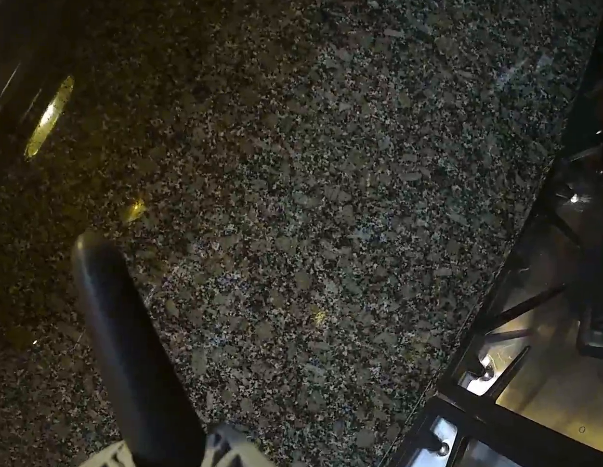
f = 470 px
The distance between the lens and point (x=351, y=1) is fifty-seven centimetres.
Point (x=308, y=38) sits fifty-five centimetres from the camera.
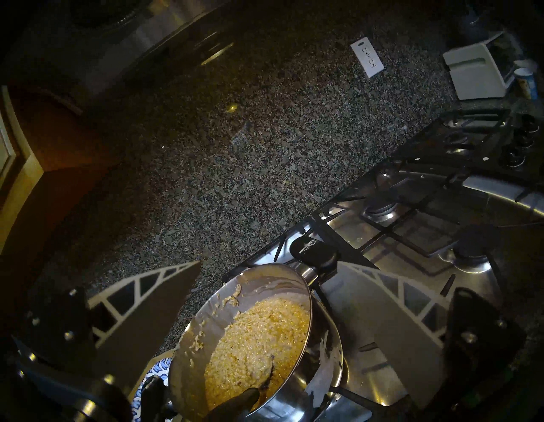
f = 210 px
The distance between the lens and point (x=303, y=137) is fifty-eight centimetres.
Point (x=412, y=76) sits fifty-eight centimetres from the camera.
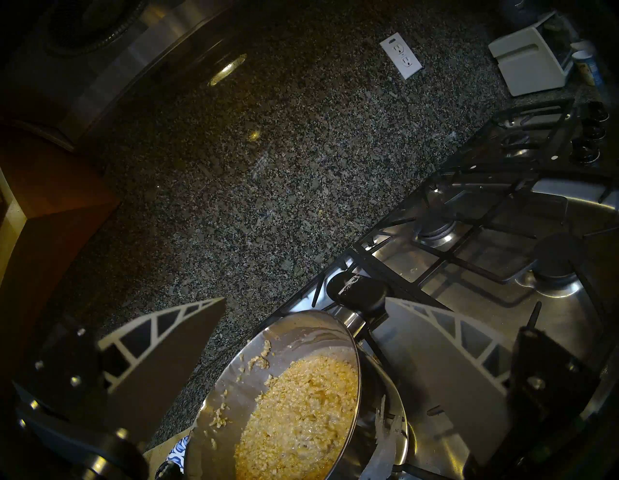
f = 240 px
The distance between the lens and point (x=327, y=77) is fifty-two centimetres.
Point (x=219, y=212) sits fifty-four centimetres from the camera.
